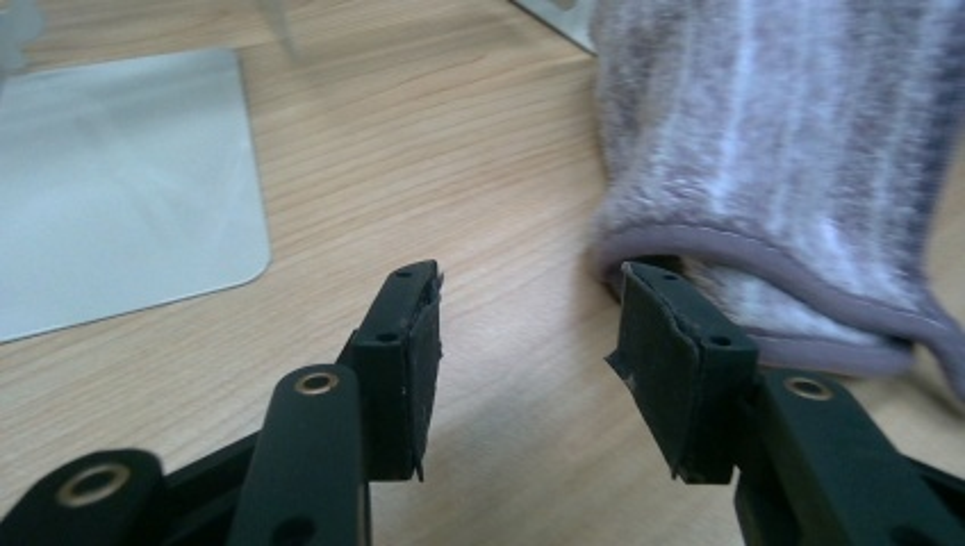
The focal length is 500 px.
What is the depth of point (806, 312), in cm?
12.6
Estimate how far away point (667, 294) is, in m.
0.085
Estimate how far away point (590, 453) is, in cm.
11.9
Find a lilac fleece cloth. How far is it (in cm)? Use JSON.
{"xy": [781, 103], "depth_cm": 13.3}
